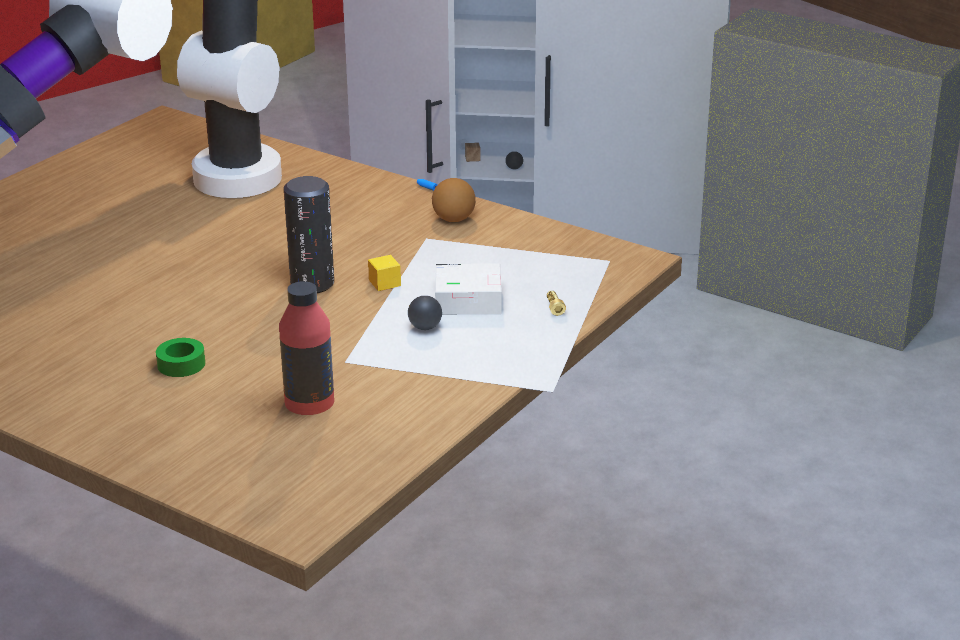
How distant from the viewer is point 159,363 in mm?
1803

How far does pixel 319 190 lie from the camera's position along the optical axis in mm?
1899

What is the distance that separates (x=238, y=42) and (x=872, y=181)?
1482mm

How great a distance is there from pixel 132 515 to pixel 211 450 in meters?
1.20

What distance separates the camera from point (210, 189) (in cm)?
218.2

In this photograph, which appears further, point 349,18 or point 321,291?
point 349,18

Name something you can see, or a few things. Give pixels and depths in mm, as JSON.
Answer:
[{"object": "cube", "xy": [384, 272], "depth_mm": 1954}, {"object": "bottle", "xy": [306, 352], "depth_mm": 1695}]

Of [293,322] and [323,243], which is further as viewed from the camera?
[323,243]

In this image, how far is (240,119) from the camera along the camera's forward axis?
7.067ft

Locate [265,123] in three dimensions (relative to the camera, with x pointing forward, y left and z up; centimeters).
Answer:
(426.9, 55.7, 51.1)

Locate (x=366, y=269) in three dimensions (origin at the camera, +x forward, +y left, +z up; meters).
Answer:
(2.013, 0.139, 0.062)

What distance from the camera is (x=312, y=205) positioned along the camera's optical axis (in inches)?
74.74

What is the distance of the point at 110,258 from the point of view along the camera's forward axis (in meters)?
2.04

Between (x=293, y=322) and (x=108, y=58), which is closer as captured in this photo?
(x=293, y=322)

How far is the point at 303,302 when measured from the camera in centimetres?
167.8

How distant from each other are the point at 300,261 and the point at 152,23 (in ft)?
1.06

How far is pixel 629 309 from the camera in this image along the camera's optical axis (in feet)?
6.40

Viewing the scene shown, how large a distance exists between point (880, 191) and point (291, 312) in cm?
175.7
